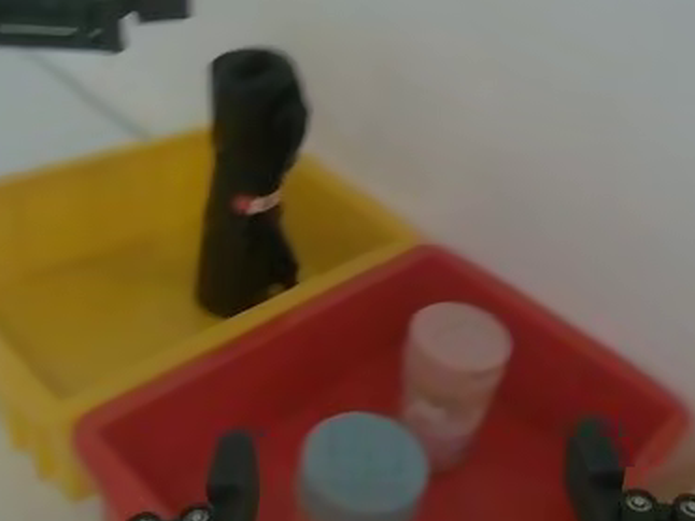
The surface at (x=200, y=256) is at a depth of 17.3 in.
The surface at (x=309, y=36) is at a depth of 18.3 in.
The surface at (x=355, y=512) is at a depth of 10.4 in.
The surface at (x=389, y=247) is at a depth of 16.9 in.
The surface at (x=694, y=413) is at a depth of 14.6 in.
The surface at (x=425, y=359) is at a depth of 13.5 in.
